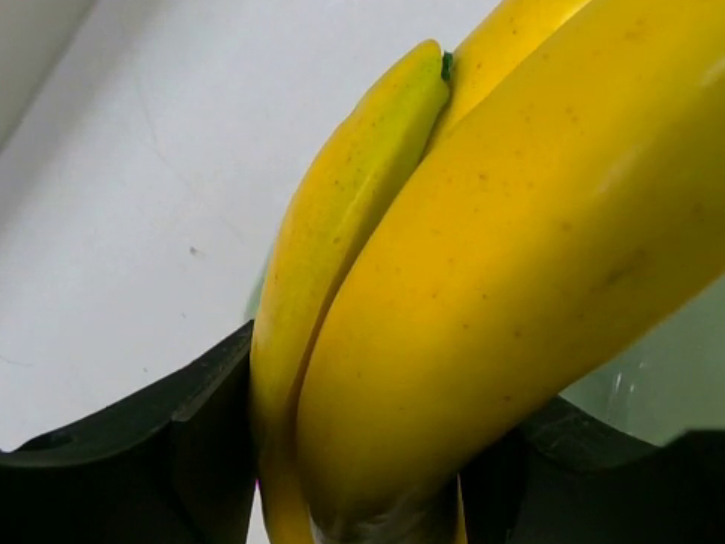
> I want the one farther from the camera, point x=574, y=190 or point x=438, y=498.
point x=438, y=498
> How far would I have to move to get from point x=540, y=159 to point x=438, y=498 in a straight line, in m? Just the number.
0.060
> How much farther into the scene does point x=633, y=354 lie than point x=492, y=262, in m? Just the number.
0.186
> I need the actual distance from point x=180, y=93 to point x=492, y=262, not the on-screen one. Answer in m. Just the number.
0.324
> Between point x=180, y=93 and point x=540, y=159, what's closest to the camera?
point x=540, y=159
